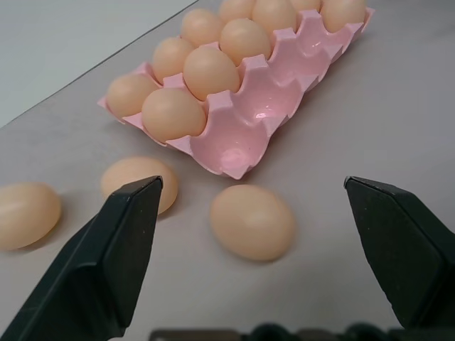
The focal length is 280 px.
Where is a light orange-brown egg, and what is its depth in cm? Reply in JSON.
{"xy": [210, 72], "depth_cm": 19.3}
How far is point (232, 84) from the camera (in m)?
0.201
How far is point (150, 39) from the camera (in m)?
0.313
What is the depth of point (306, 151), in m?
0.195
